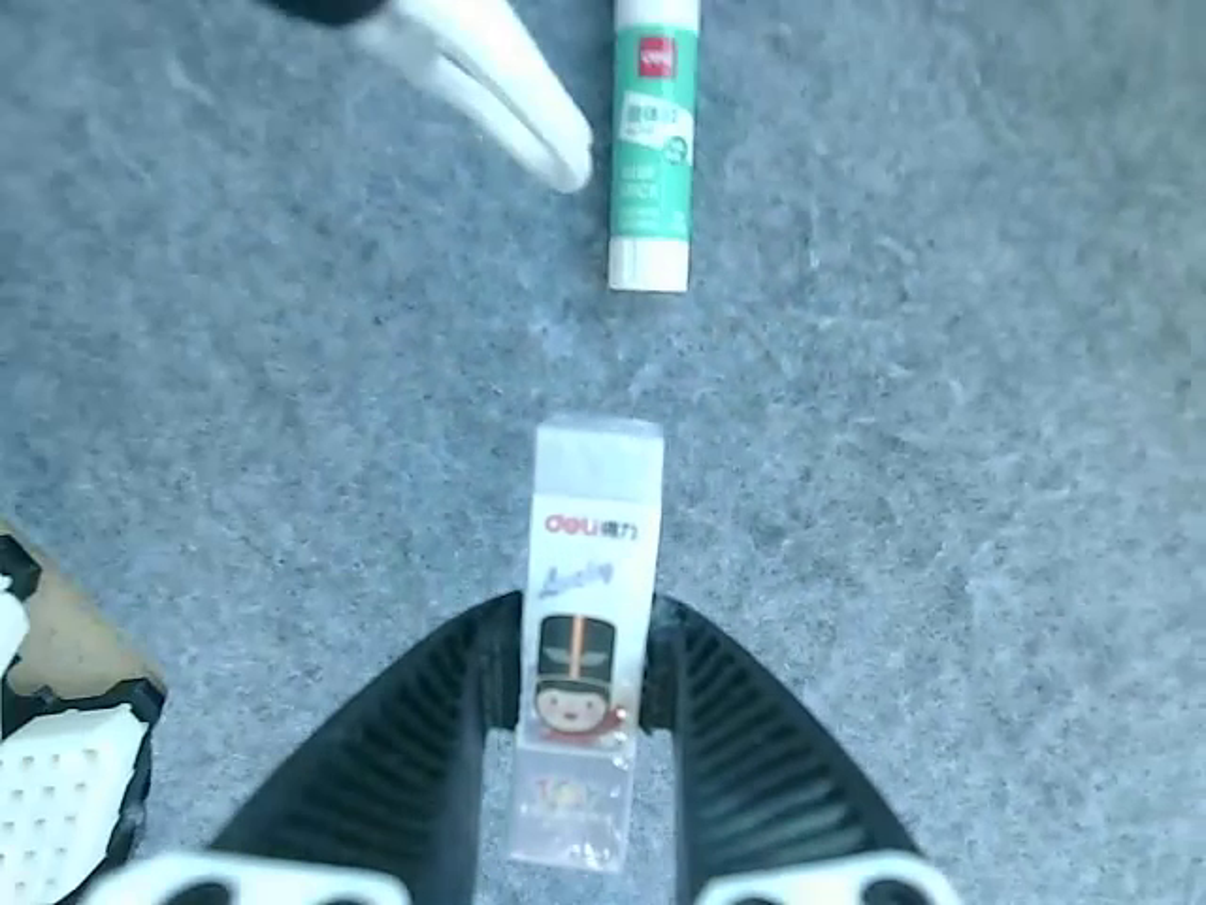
Can you see whether the eraser at (598,511) or the glue stick at (654,153) is farther from the camera? glue stick
What's the real length of the eraser at (598,511), longest dimension (cm)? 6.7
how wide is the eraser at (598,511), more than 3 centimetres? No
